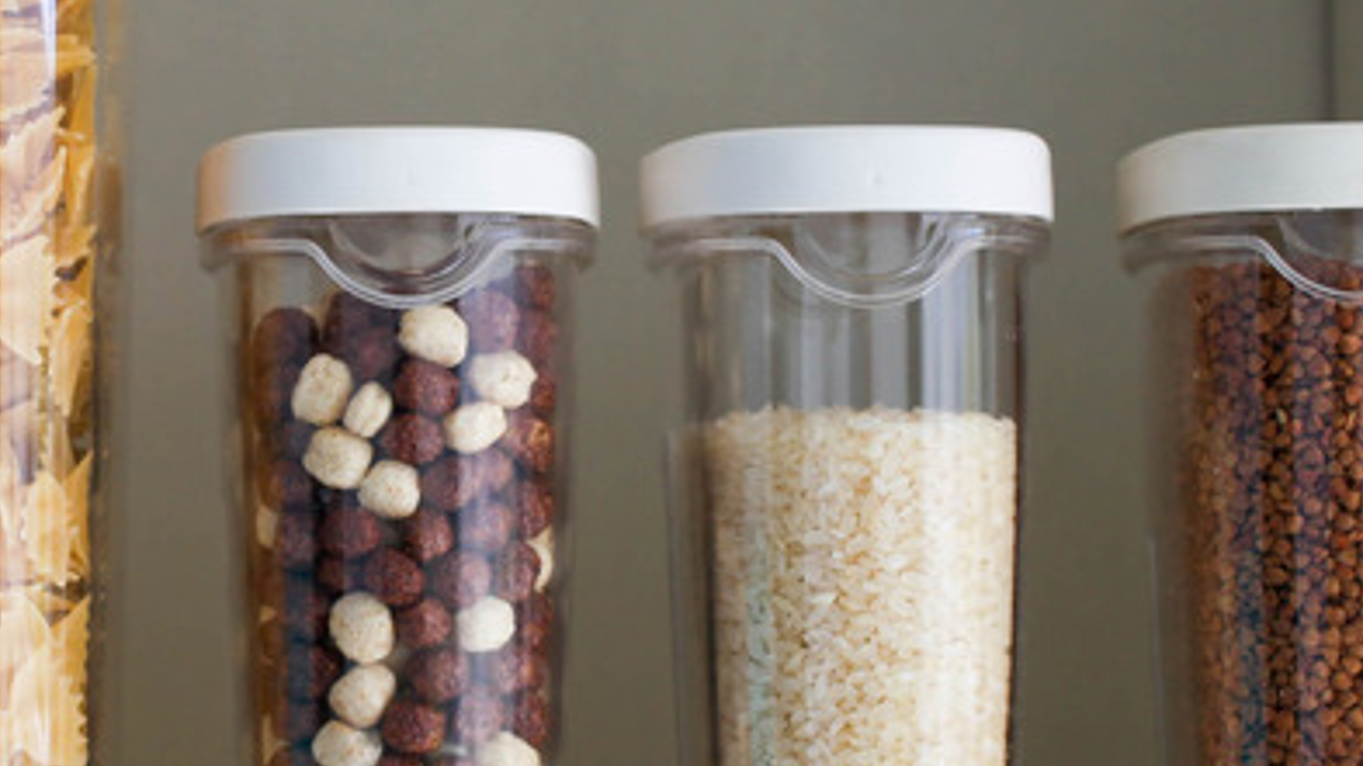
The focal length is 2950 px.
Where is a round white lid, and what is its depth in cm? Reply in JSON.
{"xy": [847, 175], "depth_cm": 58.8}
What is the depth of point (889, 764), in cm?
58.2
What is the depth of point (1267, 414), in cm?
59.2
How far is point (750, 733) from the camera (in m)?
0.594
